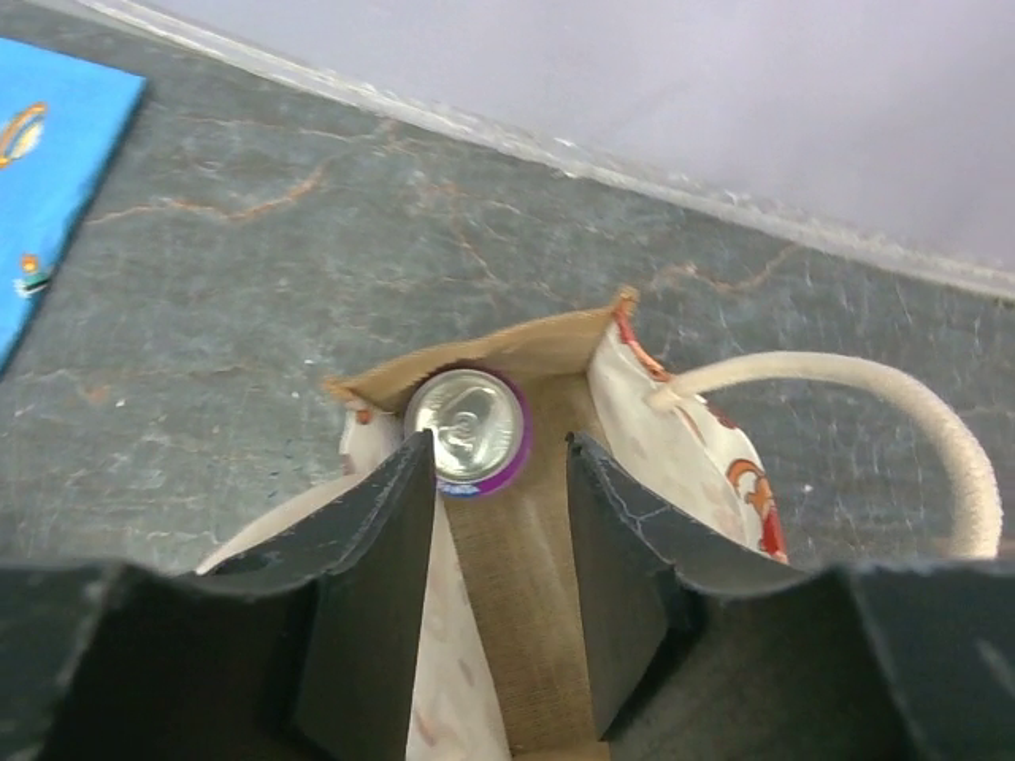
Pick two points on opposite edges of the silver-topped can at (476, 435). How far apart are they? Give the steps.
True span ≈ 6.1 cm
Edge pixels: (441, 371), (504, 486)
Apparent span = √((504 − 441)² + (486 − 371)²) = 131 px
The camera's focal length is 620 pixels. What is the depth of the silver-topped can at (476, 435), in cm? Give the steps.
Depth = focal length × true span ÷ apparent span = 620 × 6.1 ÷ 131 = 28.9 cm
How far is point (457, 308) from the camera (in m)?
0.42
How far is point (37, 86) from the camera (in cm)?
46.8
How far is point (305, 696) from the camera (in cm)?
6.0
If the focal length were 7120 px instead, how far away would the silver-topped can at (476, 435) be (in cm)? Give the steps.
Depth = focal length × true span ÷ apparent span = 7120 × 6.1 ÷ 131 = 331.5 cm
